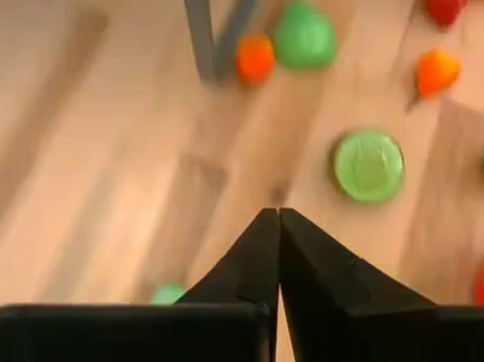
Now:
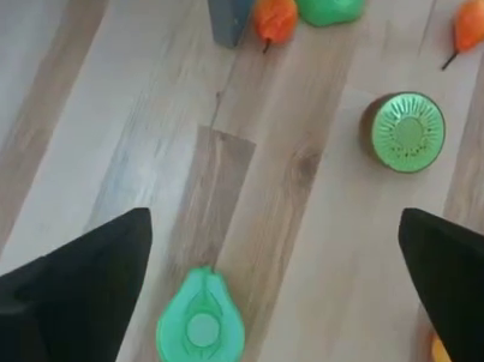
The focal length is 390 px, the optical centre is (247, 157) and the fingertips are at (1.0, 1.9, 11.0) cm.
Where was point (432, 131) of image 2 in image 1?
[392, 167]
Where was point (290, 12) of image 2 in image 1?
[267, 57]
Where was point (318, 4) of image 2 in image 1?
[294, 49]
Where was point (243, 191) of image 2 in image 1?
[215, 215]
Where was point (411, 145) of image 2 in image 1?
[372, 179]
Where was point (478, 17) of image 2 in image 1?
[438, 67]
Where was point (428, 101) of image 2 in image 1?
[390, 140]
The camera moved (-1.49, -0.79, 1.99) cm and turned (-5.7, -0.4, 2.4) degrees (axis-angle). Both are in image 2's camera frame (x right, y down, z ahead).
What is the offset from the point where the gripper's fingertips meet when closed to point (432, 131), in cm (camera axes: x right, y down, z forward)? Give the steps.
Match in image 1: (392, 167)
Lens distortion: small
Corrected for the turn = (392, 167) rotated by (5.7, 0.4, -2.4) degrees = (395, 122)
Parallax in x = 395 - 432 = -37 px
Pixels from centre = 395 - 247 = 148 px
Depth = (focal length * move right - pixels from centre * move ahead) / parallax = (390 * (-1.49) - 148 * 1.99) / (-37) = (-581.1 - 294.52) / (-37) = -875.62 / (-37) = 23.7 cm
Right of the camera: about 11.4 cm
Down from the camera: about -1.6 cm
Offset = (right, down, depth) - fingertips = (11.4, -1.6, 23.7) - (1.0, 1.9, 11.0) = (10.4, -3.5, 12.7) cm
Between the fingers? no
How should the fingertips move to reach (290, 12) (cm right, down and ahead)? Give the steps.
Match in image 1: (267, 57)
Lens distortion: small
Corrected for the turn = (267, 57) rotated by (5.7, 0.4, -2.4) degrees = (265, 14)
Parallax in x = 265 - 290 = -25 px
Pixels from centre = 265 - 247 = 18 px
Depth = (focal length * move right - pixels from centre * move ahead) / parallax = (390 * (-1.49) - 18 * 1.99) / (-25) = (-581.1 - 35.82) / (-25) = -616.92 / (-25) = 24.7 cm
Right of the camera = (x - centre x) * depth / focal length = (290 - 247) * 24.7 / 390 = 2.7 cm
Down from the camera = (y - centre y) * depth / focal length = (12 - 157) * 24.7 / 390 = -9.2 cm
Offset = (right, down, depth) - fingertips = (2.7, -9.2, 24.7) - (1.0, 1.9, 11.0) = (1.7, -11.1, 13.7) cm
Between the fingers? no
